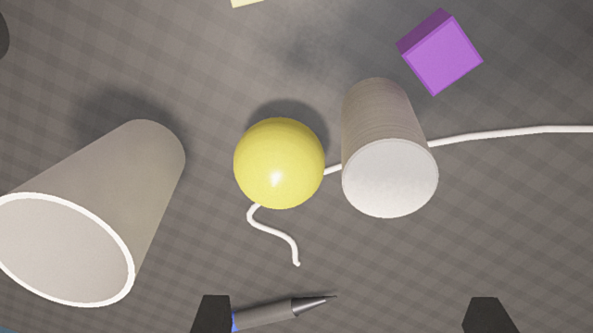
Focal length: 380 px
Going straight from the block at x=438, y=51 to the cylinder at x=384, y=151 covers 2.7 in.
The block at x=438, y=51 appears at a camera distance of 7.6 in.
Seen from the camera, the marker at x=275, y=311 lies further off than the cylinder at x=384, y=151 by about 6.6 in.
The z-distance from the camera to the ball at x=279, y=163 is 8.2 in.
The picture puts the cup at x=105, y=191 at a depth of 7.3 in.
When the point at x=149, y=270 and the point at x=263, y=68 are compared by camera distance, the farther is the point at x=149, y=270.
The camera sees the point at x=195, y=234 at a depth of 12.3 in.
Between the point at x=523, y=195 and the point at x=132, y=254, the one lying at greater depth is the point at x=523, y=195.
